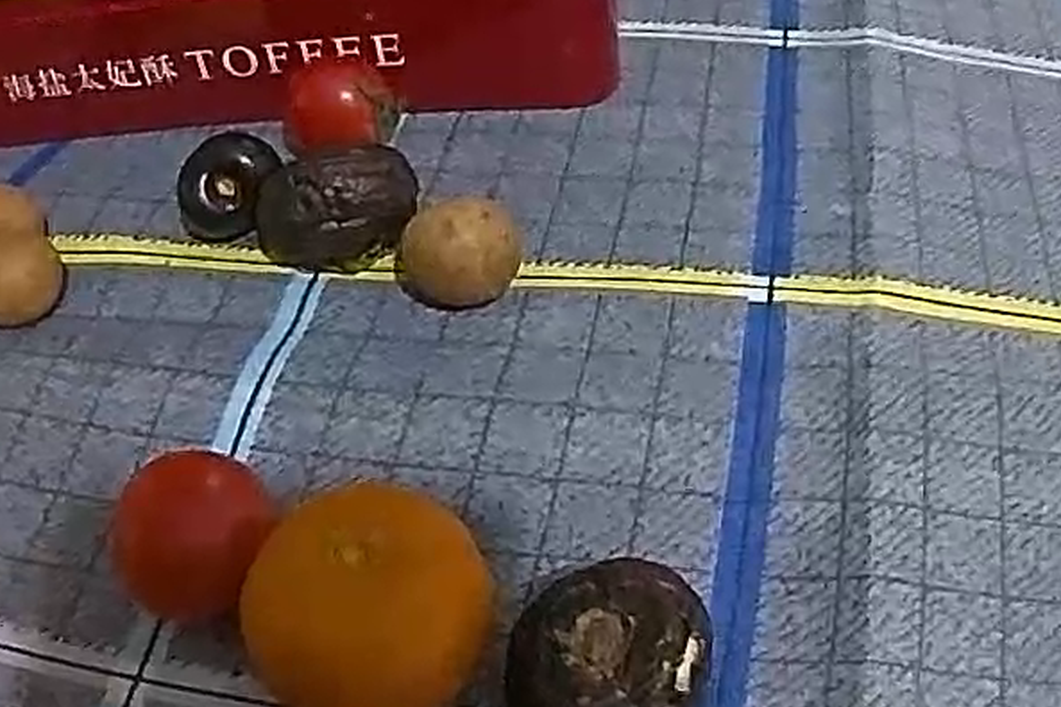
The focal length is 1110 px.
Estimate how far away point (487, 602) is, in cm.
17.7
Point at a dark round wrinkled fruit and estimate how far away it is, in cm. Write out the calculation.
Pixel: (605, 664)
Edges: (507, 664), (709, 664)
Span in pixels = 709 − 507 = 202 px
Actual span ≈ 3.2 cm
Depth = focal length × actual span / span in pixels = 1110 × 3.2 / 202 = 17.6 cm
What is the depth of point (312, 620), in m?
0.17
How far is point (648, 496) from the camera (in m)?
0.21
